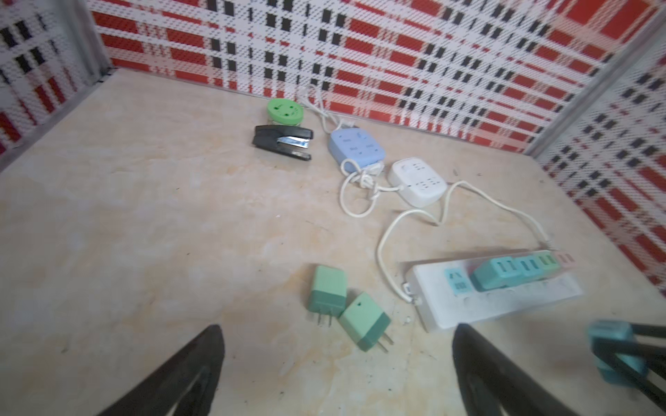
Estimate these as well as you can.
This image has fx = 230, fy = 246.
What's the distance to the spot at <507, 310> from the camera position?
Around 31.9 cm
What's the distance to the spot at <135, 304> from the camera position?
Around 23.5 cm
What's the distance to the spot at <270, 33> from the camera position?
Around 50.0 cm
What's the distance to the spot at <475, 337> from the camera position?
Around 8.4 cm
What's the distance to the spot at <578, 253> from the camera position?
Around 49.7 cm
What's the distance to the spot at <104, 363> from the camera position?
Around 20.3 cm
